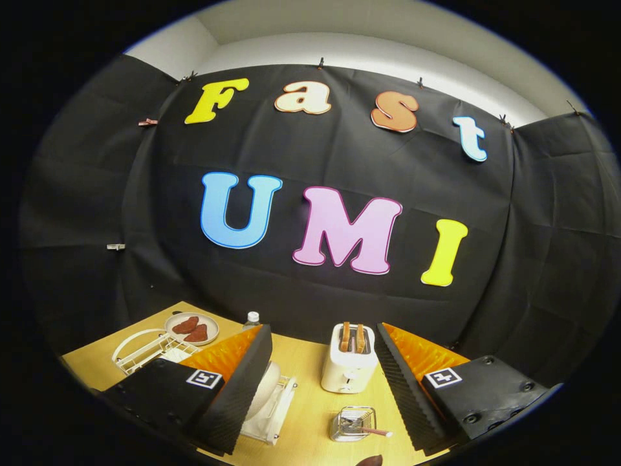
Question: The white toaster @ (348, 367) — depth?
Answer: Its depth is about 0.376 meters.

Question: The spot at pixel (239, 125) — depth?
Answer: Its depth is about 0.721 meters.

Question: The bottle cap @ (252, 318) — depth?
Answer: Its depth is about 0.481 meters.

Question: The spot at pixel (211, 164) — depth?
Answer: Its depth is about 0.738 meters.

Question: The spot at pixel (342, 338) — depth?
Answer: Its depth is about 0.469 meters.

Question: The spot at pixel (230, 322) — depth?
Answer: Its depth is about 0.702 meters.

